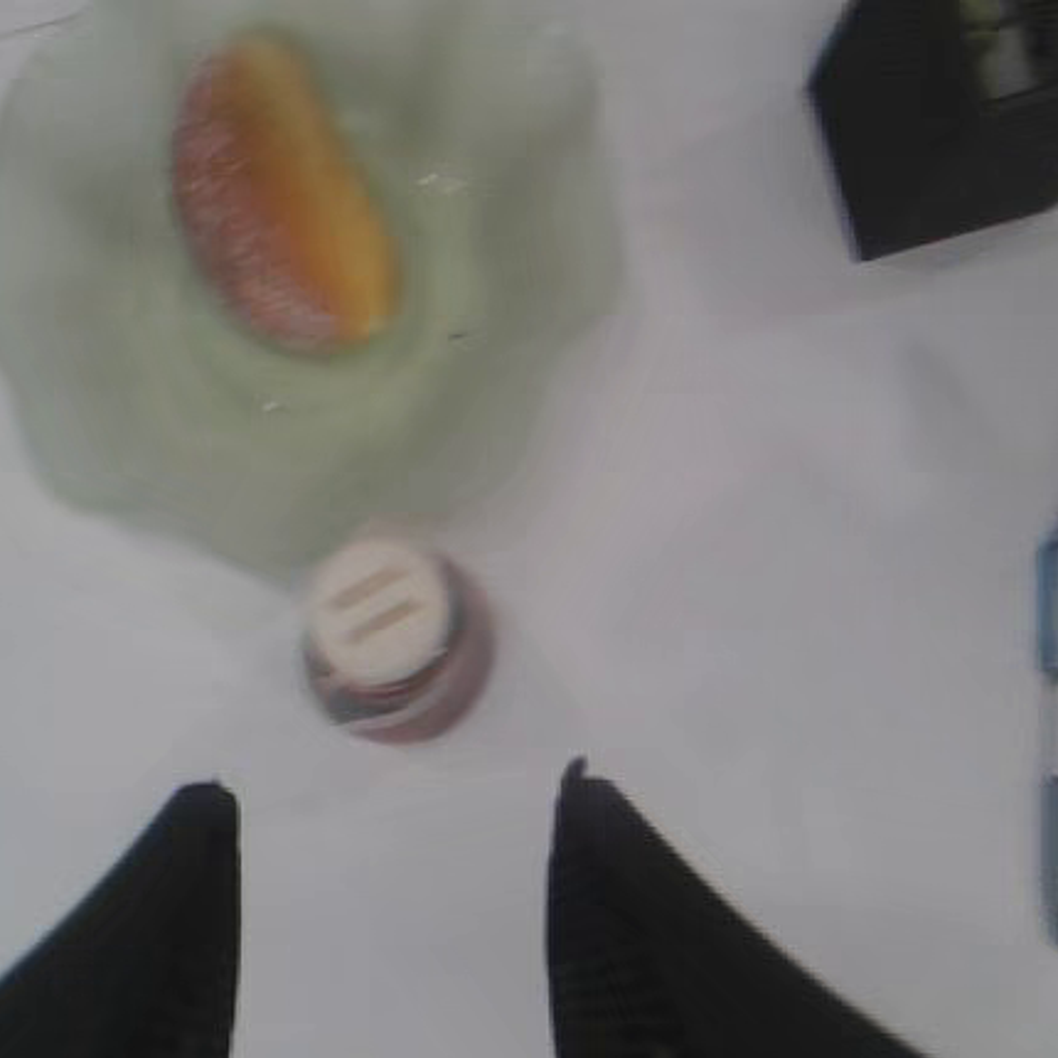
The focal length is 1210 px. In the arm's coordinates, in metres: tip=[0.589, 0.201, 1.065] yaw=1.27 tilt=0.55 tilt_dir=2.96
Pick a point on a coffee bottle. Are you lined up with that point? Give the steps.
Coffee bottle: at (394, 643)
Going straight down, the gripper lands at: (442, 796)
Error right in the image ≈ -0.007 m
Error up in the image ≈ 0.037 m
Image right, in the arm's axes = (cos(yaw), sin(yaw)) = (cos(1.27), sin(1.27)) = (0.296, 0.955)
Image up, in the arm's axes = (-sin(yaw), cos(yaw)) = (-0.955, 0.296)
Move = error right · image right + error up · image up = -0.007 · (0.296, 0.955) + 0.037 · (-0.955, 0.296) = (-0.037, 0.004) m
Target = tip + move = (0.589, 0.201) + (-0.037, 0.004) = (0.552, 0.205) m
Distance to move = √((-0.037)² + 0.004²) = 0.037 m
Lined up (within 0.02 m)? 0.037 ≥ 0.02, so no
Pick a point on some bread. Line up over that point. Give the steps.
Bread: at (276, 193)
Going straight down, the gripper lands at: (442, 796)
Error right in the image ≈ -0.052 m
Error up in the image ≈ 0.192 m
Image right, in the arm's axes = (cos(yaw), sin(yaw)) = (cos(1.27), sin(1.27)) = (0.296, 0.955)
Image up, in the arm's axes = (-sin(yaw), cos(yaw)) = (-0.955, 0.296)
Move = error right · image right + error up · image up = -0.052 · (0.296, 0.955) + 0.192 · (-0.955, 0.296) = (-0.199, 0.007) m
Target = tip + move = (0.589, 0.201) + (-0.199, 0.007) = (0.390, 0.208) m
Distance to move = √((-0.199)² + 0.007²) = 0.199 m
Lined up before the move (within 0.02 m)? 0.199 ≥ 0.02, so no
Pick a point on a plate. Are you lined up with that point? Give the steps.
Plate: at (75, 321)
Going straight down, the gripper lands at: (442, 796)
Error right in the image ≈ -0.128 m
Error up in the image ≈ 0.163 m
Image right, in the arm's axes = (cos(yaw), sin(yaw)) = (cos(1.27), sin(1.27)) = (0.296, 0.955)
Image up, in the arm's axes = (-sin(yaw), cos(yaw)) = (-0.955, 0.296)
Move = error right · image right + error up · image up = -0.128 · (0.296, 0.955) + 0.163 · (-0.955, 0.296) = (-0.194, -0.074) m
Target = tip + move = (0.589, 0.201) + (-0.194, -0.074) = (0.395, 0.127) m
Distance to move = √((-0.194)² + (-0.074)²) = 0.208 m
Lined up (within 0.02 m)? 0.208 ≥ 0.02, so no
